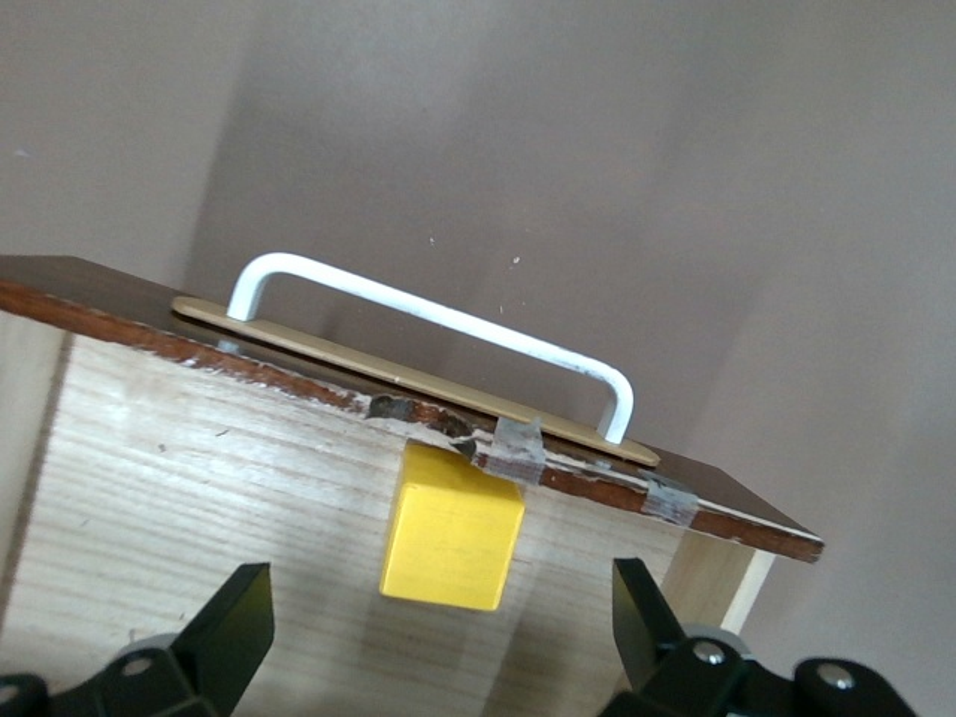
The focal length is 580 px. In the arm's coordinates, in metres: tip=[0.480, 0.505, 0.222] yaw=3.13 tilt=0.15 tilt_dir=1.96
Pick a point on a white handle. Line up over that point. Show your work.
White handle: at (250, 283)
Spot straight below the gripper: (442, 465)
Gap right in the picture ~ -0.071 m
Gap up in the picture ~ 0.073 m
Picture right, in the arm's axes = (cos(yaw), sin(yaw)) = (cos(3.13), sin(3.13)) = (-1.000, 0.012)
Picture up, in the arm's axes = (-sin(yaw), cos(yaw)) = (-0.012, -1.000)
Move = gap right * picture right + gap up * picture up = -0.071 * (-1.000, 0.012) + 0.073 * (-0.012, -1.000) = (0.070, -0.074) m
New position = tip + move = (0.480, 0.505) + (0.070, -0.074) = (0.550, 0.431) m
Length of the move = sqrt(0.070**2 + (-0.074)**2) = 0.102 m
Lined up already (within 0.02 m)? 0.102 >= 0.02, so no
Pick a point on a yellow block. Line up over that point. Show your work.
Yellow block: at (456, 516)
Spot straight below the gripper: (442, 465)
Gap right in the picture ~ 0.005 m
Gap up in the picture ~ -0.015 m
Picture right, in the arm's axes = (cos(yaw), sin(yaw)) = (cos(3.13), sin(3.13)) = (-1.000, 0.012)
Picture up, in the arm's axes = (-sin(yaw), cos(yaw)) = (-0.012, -1.000)
Move = gap right * picture right + gap up * picture up = 0.005 * (-1.000, 0.012) + (-0.015) * (-0.012, -1.000) = (-0.005, 0.015) m
New position = tip + move = (0.480, 0.505) + (-0.005, 0.015) = (0.475, 0.520) m
Length of the move = sqrt((-0.005)**2 + 0.015**2) = 0.016 m
Lined up already (within 0.02 m)? 0.016 < 0.02, so yes
